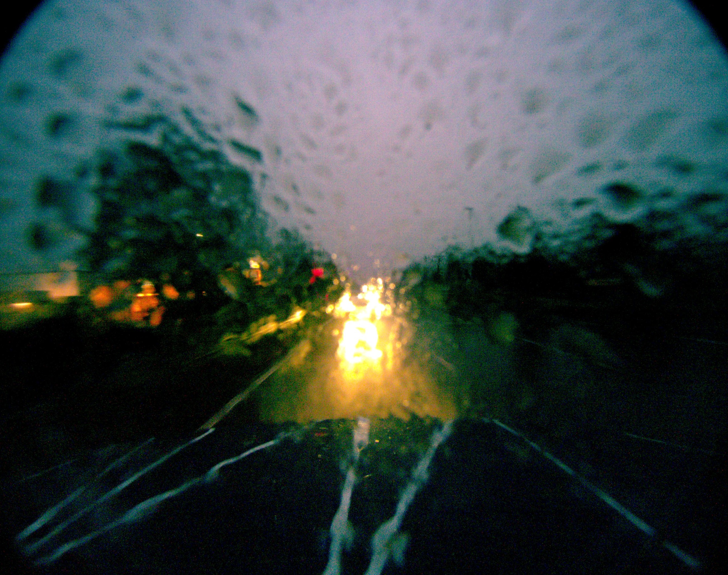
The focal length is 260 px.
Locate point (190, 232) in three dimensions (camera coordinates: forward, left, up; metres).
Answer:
(5.09, 3.48, 1.15)

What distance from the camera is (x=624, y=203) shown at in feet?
100

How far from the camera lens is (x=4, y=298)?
97.0ft

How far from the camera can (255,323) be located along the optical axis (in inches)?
1090

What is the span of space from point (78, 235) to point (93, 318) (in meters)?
6.86

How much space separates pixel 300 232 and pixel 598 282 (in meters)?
19.1

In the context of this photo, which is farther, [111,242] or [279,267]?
[279,267]

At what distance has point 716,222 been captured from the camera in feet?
110

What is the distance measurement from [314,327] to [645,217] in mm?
42246

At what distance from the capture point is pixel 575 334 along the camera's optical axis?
1264 cm

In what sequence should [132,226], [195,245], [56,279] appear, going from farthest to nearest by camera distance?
[56,279] > [132,226] > [195,245]

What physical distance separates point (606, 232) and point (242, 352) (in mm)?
42253

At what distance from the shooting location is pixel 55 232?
7.11m

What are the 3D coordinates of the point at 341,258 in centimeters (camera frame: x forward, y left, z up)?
(1759, 164, 216)

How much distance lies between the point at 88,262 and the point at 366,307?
1190cm

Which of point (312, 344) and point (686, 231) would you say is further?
point (686, 231)

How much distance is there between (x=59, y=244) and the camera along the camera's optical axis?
279 inches

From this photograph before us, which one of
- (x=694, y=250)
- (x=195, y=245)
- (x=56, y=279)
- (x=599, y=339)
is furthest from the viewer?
(x=56, y=279)

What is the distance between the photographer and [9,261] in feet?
121

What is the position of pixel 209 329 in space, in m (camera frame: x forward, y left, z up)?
(22.19, 13.53, -3.42)

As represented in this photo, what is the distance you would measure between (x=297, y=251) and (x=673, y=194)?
55.1m

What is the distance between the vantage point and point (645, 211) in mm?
30152

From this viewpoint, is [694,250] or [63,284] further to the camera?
[63,284]
